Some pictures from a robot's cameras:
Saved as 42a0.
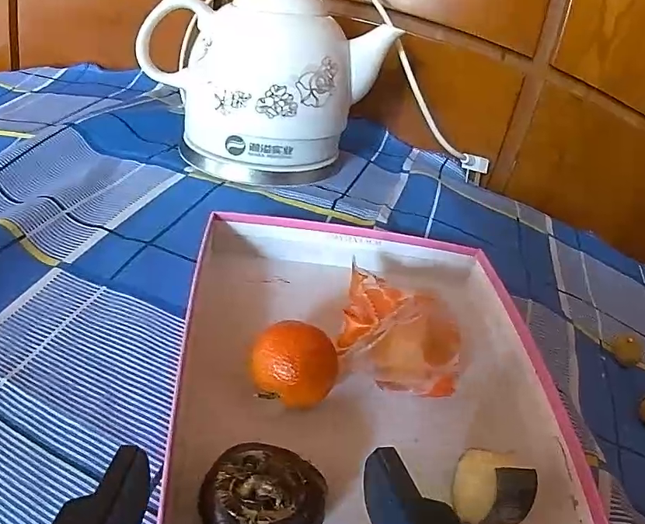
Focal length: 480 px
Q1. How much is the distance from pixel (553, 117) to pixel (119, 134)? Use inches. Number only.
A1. 18.5

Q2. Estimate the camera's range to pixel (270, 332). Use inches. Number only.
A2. 8.1

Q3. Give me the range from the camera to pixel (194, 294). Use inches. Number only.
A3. 8.9

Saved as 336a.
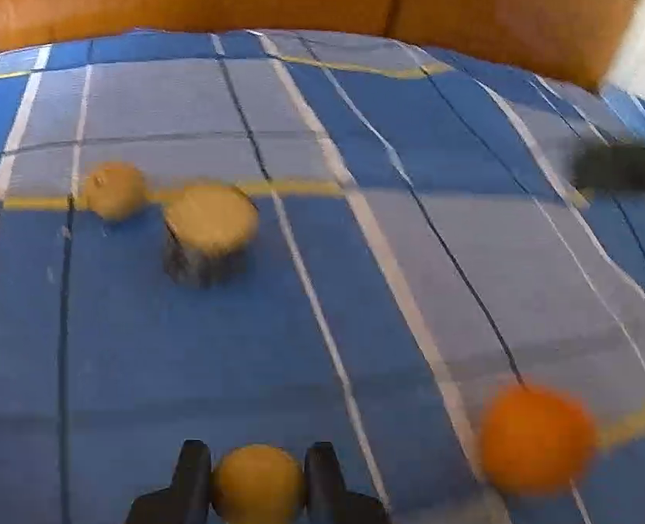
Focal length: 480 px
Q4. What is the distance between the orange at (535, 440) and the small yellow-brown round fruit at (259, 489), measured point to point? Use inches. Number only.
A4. 3.4

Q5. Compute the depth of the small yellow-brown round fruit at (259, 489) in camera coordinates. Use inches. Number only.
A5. 3.9

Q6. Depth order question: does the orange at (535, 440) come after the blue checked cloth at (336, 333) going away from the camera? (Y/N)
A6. N

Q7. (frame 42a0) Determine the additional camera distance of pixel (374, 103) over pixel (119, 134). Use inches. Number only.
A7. 4.9

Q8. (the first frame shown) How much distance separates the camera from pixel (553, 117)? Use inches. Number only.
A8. 19.4

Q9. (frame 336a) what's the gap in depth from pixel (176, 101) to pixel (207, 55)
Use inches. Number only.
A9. 2.0

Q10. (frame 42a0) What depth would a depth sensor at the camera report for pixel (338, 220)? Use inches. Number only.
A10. 14.5

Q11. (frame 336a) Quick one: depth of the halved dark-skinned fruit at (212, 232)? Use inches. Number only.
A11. 6.6

